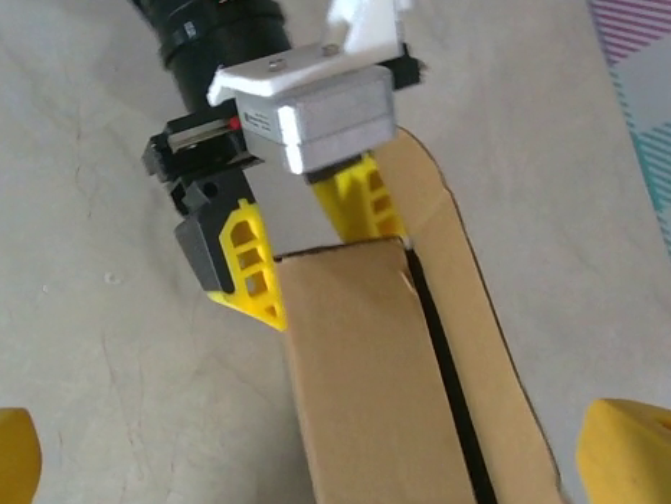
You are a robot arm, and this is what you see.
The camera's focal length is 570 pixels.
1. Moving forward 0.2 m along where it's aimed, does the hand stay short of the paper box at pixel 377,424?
No
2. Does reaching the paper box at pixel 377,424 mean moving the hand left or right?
Right, as far as I can tell.
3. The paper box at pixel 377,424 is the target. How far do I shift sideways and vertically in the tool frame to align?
It's 0.025 m right and 0.070 m down.
